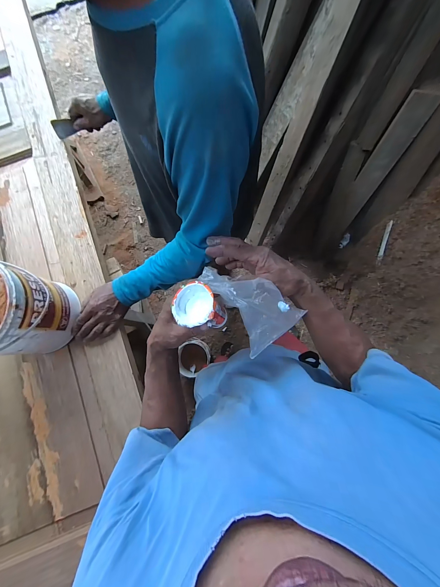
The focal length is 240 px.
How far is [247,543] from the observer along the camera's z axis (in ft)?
0.60

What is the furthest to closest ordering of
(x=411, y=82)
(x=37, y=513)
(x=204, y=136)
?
(x=411, y=82) > (x=37, y=513) > (x=204, y=136)

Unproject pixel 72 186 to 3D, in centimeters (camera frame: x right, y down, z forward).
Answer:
(-41.2, -29.8, 66.9)

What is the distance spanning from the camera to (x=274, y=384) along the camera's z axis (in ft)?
1.23

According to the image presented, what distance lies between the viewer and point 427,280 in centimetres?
132.0

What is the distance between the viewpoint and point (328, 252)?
145.2 cm

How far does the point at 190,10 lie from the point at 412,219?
1.42 metres

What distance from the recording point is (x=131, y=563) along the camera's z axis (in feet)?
0.65

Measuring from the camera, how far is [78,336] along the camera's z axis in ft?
1.90

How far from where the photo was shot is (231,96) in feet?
0.83

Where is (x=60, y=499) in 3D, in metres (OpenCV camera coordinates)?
(-0.348, 0.450, 0.523)

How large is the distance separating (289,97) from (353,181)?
0.47 meters

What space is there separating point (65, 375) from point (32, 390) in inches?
3.19

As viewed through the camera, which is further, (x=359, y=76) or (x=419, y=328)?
(x=419, y=328)

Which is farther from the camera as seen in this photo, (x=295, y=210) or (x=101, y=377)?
(x=295, y=210)

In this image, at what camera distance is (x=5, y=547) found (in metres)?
0.51

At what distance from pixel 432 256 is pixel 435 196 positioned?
0.31 meters

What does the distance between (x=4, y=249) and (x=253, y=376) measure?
735 millimetres

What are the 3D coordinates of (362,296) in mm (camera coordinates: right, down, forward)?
(867, 19, 1451)

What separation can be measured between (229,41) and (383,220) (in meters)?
1.34

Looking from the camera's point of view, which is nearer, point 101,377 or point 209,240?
point 209,240

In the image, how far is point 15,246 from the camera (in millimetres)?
649

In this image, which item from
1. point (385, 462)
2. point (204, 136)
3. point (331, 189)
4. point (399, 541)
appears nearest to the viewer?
point (399, 541)
